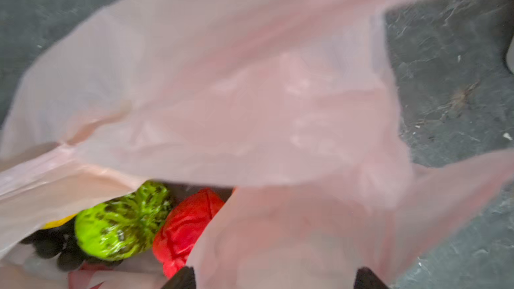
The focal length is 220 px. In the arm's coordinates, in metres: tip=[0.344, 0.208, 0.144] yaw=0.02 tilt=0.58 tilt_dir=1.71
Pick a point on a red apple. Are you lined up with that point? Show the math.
Red apple: at (186, 229)
Where the gripper would land: (283, 218)
Gap right in the picture ≈ -0.073 m
Gap up in the picture ≈ 0.001 m
Picture right, in the arm's axes = (cos(yaw), sin(yaw)) = (cos(0.02), sin(0.02)) = (1.000, 0.020)
Picture up, in the arm's axes = (-sin(yaw), cos(yaw)) = (-0.020, 1.000)
Move = gap right × picture right + gap up × picture up = -0.073 × (1.000, 0.020) + 0.001 × (-0.020, 1.000) = (-0.073, 0.000) m
New position = tip + move = (0.344, 0.208) + (-0.073, 0.000) = (0.271, 0.208) m
Length of the move = √((-0.073)² + 0.000²) = 0.073 m
Lined up (within 0.02 m)? 0.073 ≥ 0.02, so no
